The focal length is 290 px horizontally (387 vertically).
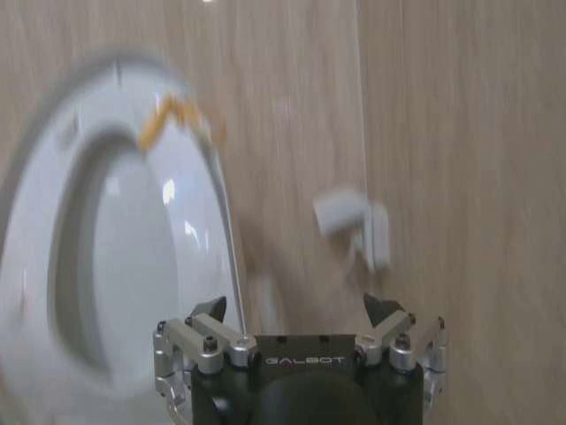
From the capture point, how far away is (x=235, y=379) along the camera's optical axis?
12.7cm

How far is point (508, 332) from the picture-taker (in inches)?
11.97

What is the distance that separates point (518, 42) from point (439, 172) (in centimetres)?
16.1

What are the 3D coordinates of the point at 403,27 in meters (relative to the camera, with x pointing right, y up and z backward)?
(0.190, 0.232, -0.468)

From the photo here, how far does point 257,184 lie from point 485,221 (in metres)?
0.54

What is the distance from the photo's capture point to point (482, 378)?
356 millimetres

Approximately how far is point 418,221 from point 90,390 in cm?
55.9

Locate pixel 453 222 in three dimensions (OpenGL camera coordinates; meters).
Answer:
(0.223, -0.005, -0.385)

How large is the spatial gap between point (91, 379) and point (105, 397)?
0.102 feet

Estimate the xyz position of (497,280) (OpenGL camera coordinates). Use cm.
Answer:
(22.9, -5.1, -31.3)

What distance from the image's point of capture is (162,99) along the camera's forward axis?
0.45m

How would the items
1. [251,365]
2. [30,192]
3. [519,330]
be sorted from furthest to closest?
[30,192], [519,330], [251,365]

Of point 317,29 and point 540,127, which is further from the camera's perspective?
point 317,29

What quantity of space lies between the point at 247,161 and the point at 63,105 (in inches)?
15.41

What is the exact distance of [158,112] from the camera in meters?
0.44

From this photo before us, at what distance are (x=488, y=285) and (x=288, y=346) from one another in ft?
0.95

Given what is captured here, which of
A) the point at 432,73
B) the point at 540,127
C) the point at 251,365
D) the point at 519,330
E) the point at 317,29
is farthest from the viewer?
the point at 317,29

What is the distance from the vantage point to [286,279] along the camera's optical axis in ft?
2.65

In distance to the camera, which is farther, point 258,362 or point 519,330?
point 519,330

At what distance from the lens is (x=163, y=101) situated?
1.469ft

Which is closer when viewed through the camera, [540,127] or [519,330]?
[540,127]

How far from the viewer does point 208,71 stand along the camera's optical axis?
722mm

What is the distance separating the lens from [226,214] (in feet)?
1.39
